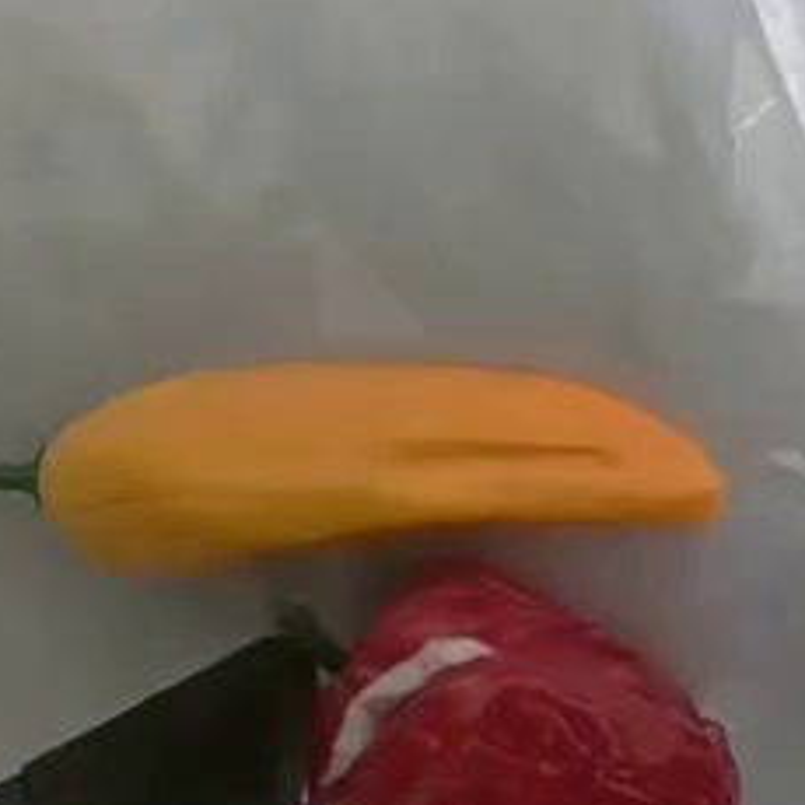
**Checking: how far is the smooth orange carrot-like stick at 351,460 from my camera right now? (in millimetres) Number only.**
93

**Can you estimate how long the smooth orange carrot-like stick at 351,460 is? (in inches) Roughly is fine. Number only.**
2

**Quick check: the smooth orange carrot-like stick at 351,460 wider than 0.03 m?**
No

